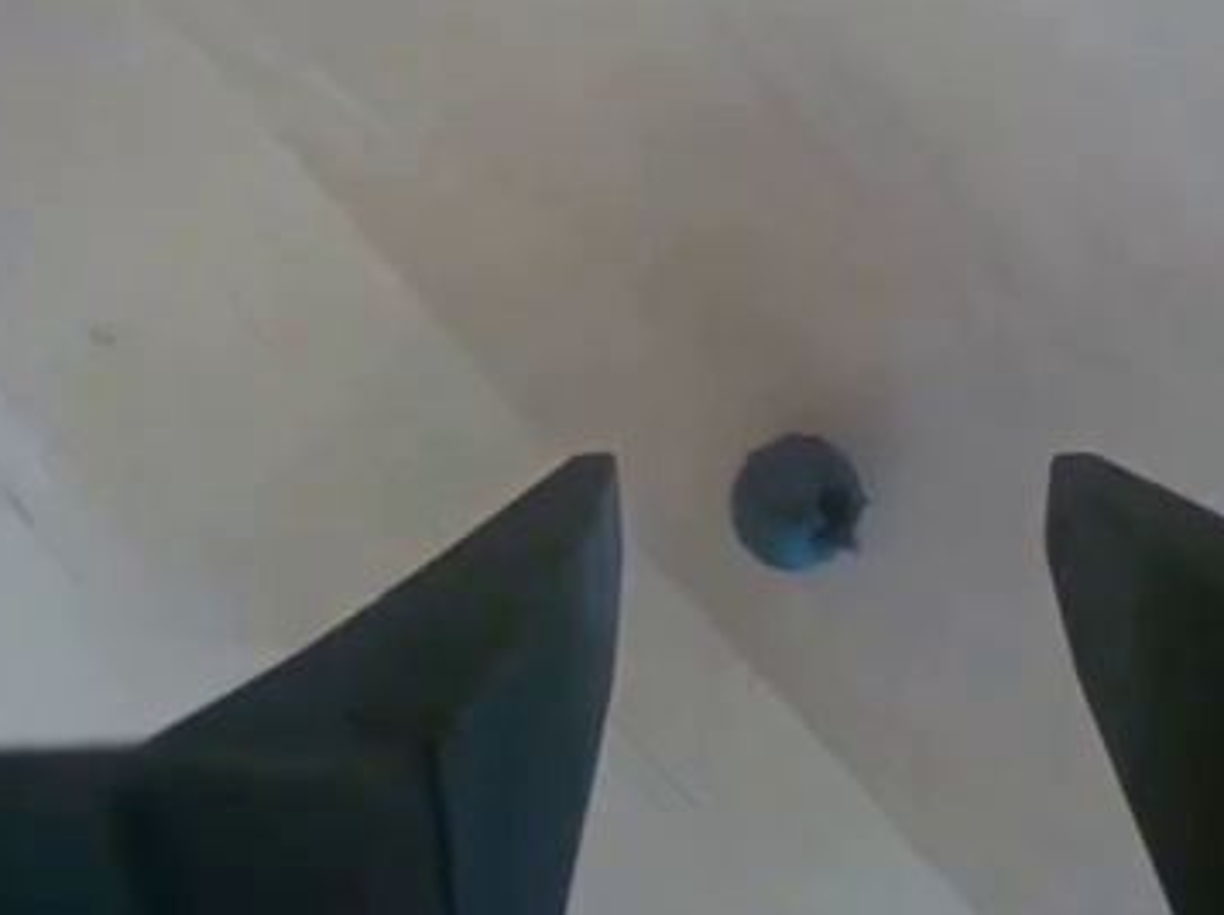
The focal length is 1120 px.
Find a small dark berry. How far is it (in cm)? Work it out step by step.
Pixel: (800, 505)
Edges: (766, 443), (826, 563)
Span in the image = sqrt((826 - 766)^2 + (563 - 443)^2) = 134 px
Actual span: about 1.5 cm
Distance from the camera = focal length * actual span / span in the image = 1120 * 1.5 / 134 = 12.5 cm
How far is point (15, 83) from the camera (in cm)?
12.8
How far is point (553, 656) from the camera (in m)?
0.08
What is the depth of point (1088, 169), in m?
0.12
